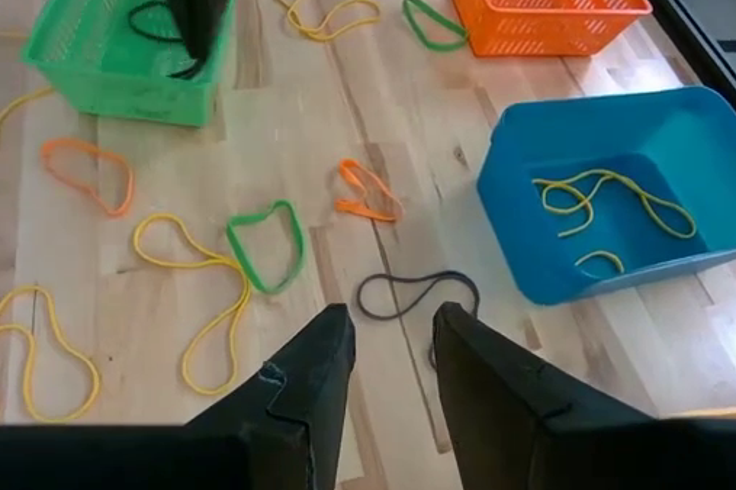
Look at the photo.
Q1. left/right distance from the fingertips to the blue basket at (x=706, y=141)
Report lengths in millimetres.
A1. right: 252 millimetres

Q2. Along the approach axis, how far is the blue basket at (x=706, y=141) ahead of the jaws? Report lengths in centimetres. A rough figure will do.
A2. 26 centimetres

